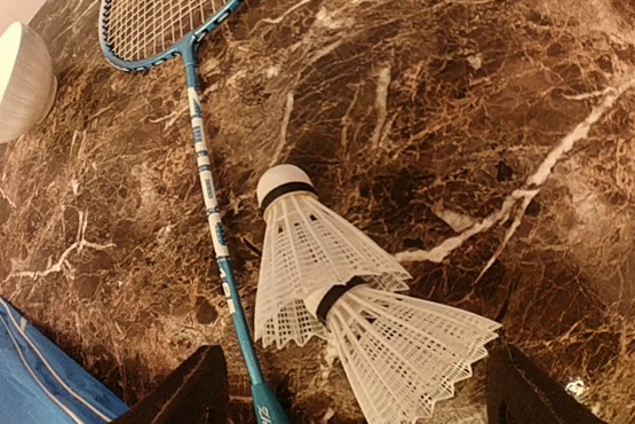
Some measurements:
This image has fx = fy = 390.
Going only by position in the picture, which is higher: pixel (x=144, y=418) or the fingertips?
In the picture, the fingertips appear higher than pixel (x=144, y=418).
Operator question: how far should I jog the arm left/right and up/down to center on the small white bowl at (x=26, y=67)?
About 284 mm left and 61 mm up.
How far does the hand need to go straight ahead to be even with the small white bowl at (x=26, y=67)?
Roughly 198 mm ahead of the tips.
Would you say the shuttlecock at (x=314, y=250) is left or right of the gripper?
Looks like left.
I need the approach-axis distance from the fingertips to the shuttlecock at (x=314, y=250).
Looks like 61 mm.
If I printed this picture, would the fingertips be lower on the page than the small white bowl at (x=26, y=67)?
Yes.
